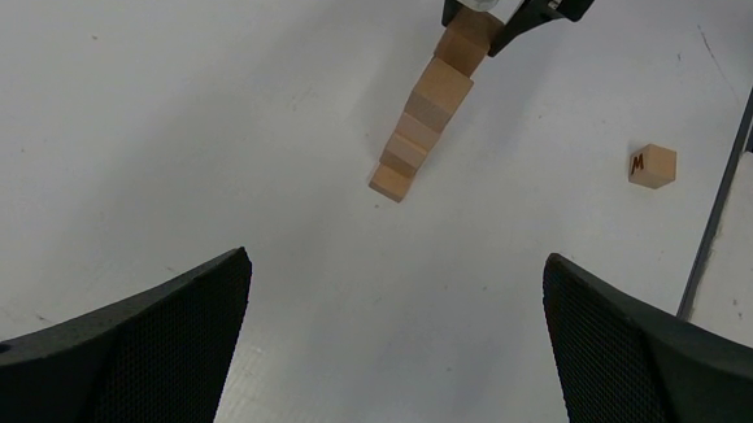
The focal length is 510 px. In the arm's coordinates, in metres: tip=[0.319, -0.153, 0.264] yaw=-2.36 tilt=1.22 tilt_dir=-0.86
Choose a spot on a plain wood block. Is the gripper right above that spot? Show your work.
Plain wood block: pixel (387, 182)
Spot straight below the gripper: (341, 331)
Gap right in the image: about 0.030 m
Gap up in the image: about 0.120 m
Image right, in the arm's axes = (cos(yaw), sin(yaw)) = (cos(-2.36), sin(-2.36)) = (-0.710, -0.704)
Image up, in the arm's axes = (-sin(yaw), cos(yaw)) = (0.704, -0.710)
Move = gap right * image right + gap up * image up = 0.030 * (-0.710, -0.704) + 0.120 * (0.704, -0.710) = (0.063, -0.106) m
New position = tip + move = (0.319, -0.153) + (0.063, -0.106) = (0.382, -0.259) m
Distance to move = sqrt(0.063^2 + (-0.106)^2) = 0.123 m
Lined up (within 0.02 m)? 0.123 >= 0.02, so no
